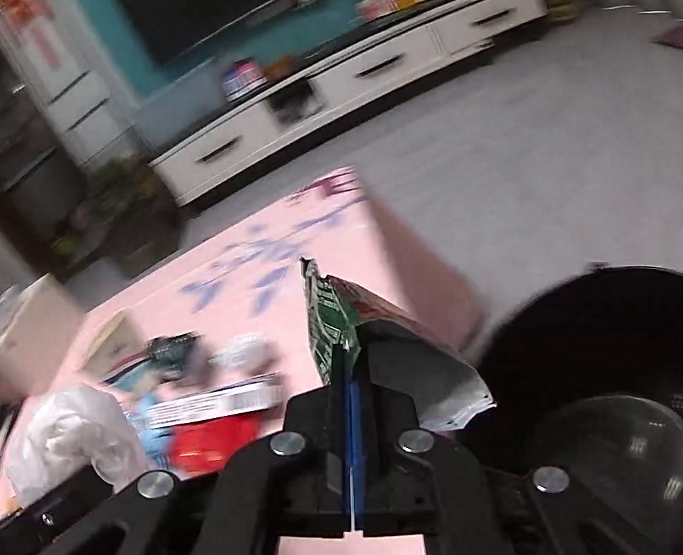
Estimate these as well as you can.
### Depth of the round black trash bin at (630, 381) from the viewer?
Relative to the camera, the round black trash bin at (630, 381) sits at a depth of 32.0 cm.

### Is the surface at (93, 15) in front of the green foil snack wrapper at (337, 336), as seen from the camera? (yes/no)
no

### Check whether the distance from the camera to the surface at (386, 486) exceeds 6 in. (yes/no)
no

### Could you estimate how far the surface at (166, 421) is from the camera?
The surface at (166, 421) has a depth from the camera of 36.0 cm.

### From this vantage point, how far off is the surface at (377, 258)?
The depth of the surface at (377, 258) is 44.4 cm.

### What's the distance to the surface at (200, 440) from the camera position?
From the viewpoint of this photo, the surface at (200, 440) is 32.0 cm away.

